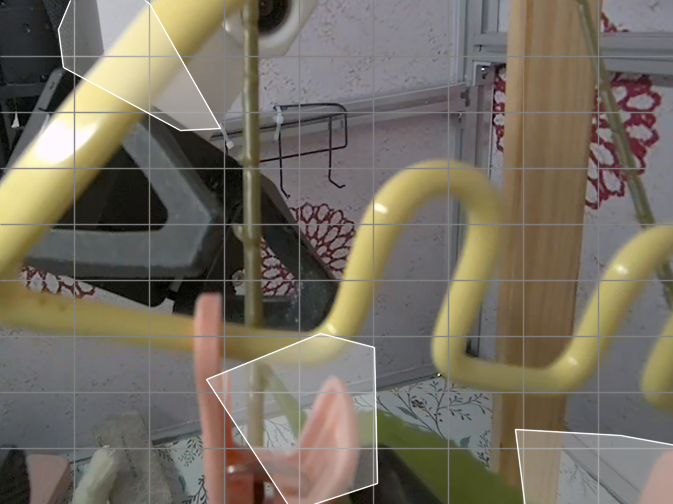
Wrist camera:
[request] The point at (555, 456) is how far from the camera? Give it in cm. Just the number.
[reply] 47.7
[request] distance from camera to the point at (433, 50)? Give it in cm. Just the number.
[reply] 69.2
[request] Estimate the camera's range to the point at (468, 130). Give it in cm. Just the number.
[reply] 73.2
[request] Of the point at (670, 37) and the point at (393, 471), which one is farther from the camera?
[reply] point at (670, 37)
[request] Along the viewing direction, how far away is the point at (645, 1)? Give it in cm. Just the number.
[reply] 53.1
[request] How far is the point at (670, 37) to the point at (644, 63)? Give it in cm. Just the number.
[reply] 2.5
